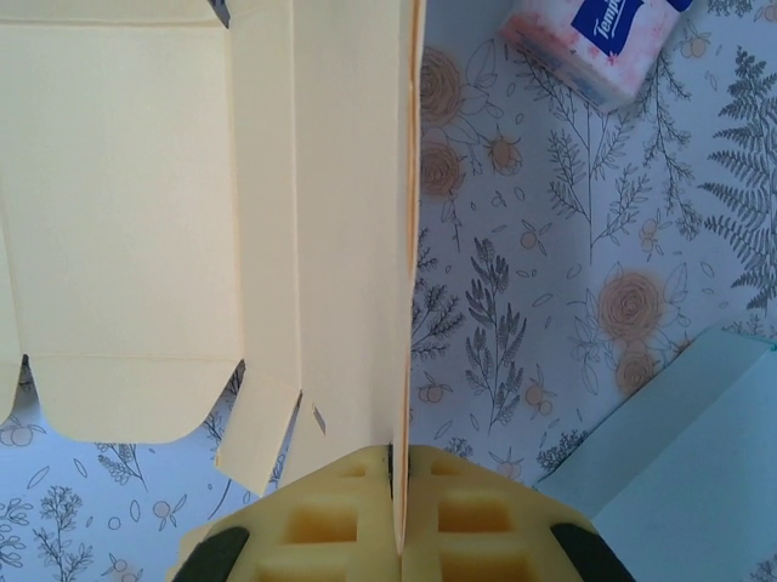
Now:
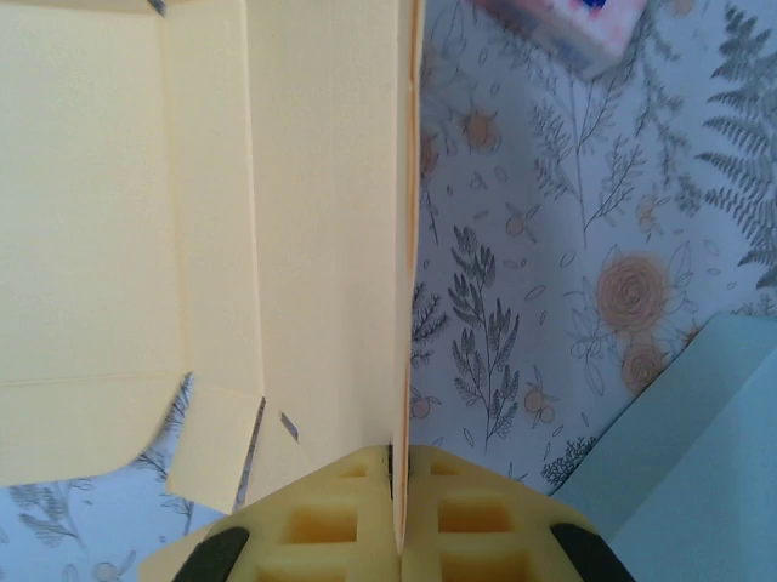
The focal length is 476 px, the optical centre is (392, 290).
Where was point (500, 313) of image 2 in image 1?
[510, 316]
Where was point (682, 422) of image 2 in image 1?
[665, 423]
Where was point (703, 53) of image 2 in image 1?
[713, 93]
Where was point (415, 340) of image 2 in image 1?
[434, 334]
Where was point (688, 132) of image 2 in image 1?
[693, 164]
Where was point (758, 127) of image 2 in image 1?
[759, 162]
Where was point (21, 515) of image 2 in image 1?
[99, 456]
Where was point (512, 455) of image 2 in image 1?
[512, 441]
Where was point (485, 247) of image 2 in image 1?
[500, 258]
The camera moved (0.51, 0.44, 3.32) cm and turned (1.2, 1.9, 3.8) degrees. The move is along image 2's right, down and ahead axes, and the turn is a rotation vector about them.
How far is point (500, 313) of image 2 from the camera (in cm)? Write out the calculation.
Match in image 1: (510, 316)
Lens distortion: small
Corrected for the turn = (510, 316) rotated by (-1.2, -1.9, -3.8) degrees = (495, 318)
Shift in x = 495 - 500 = -5 px, too small to triangulate
Depth by eye ≈ 23.3 cm
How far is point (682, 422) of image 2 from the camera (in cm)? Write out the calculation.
Match in image 1: (665, 423)
Lens distortion: small
Corrected for the turn = (665, 423) rotated by (-1.2, -1.9, -3.8) degrees = (654, 414)
Shift in x = 654 - 682 = -28 px
Pixels from centre = 654 - 392 = 262 px
Depth = (focal length × move right - pixels from centre × move ahead) / shift = (476 × 0.51 - 262 × 3.32) / (-28) = (242.76 - 869.84) / (-28) = -627.08 / (-28) = 22.4 cm
